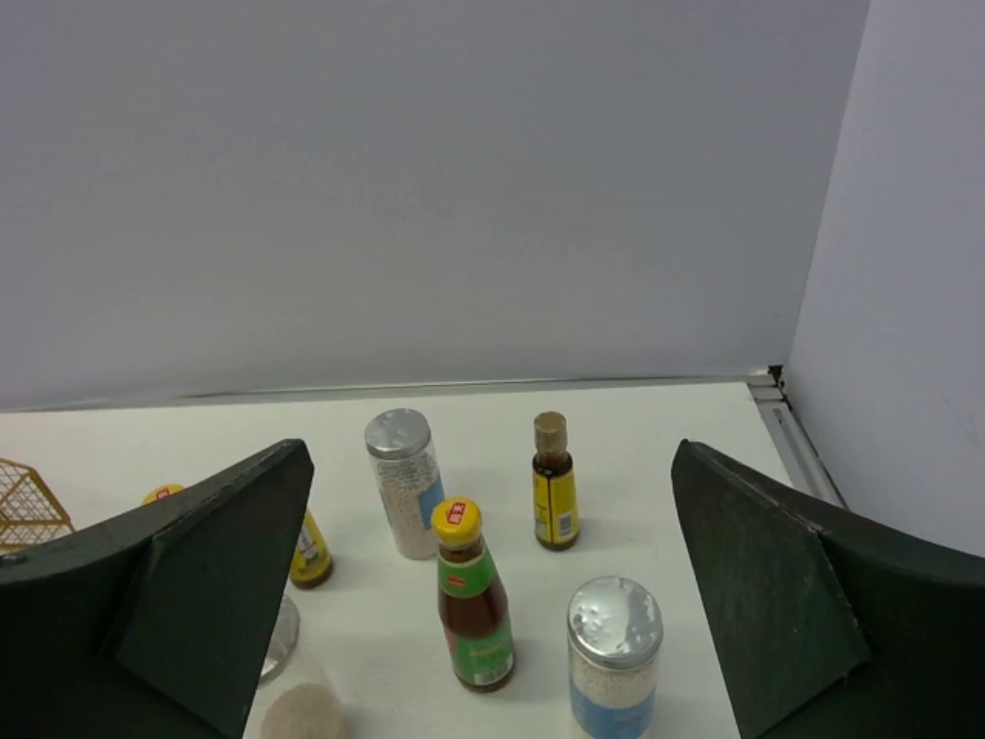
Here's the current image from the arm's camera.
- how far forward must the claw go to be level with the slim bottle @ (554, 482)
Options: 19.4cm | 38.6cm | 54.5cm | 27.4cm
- 19.4cm
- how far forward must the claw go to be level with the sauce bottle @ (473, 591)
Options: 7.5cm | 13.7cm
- 7.5cm
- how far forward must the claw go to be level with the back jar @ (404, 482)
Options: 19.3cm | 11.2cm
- 19.3cm
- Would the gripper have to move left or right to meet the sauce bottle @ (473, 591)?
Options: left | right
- left
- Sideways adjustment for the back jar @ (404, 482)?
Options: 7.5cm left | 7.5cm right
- 7.5cm left
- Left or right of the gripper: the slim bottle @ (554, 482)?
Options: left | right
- right
